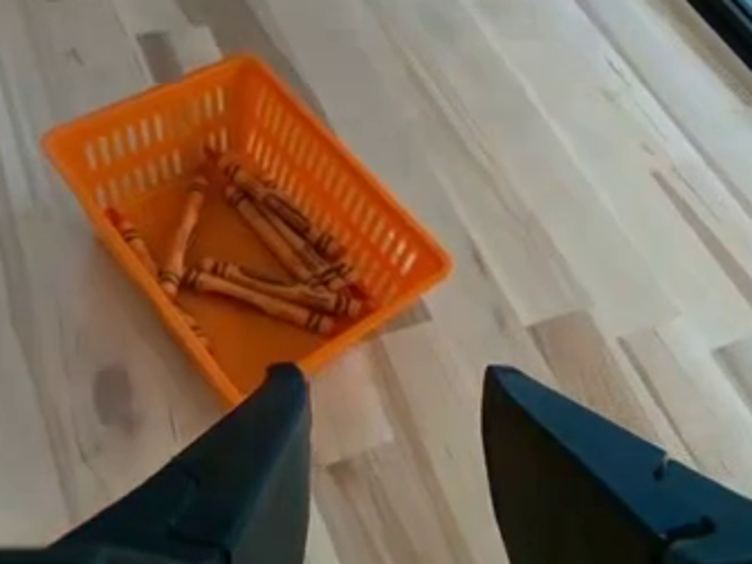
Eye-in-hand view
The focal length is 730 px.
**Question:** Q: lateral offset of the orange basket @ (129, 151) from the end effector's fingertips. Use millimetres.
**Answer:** 110 millimetres left

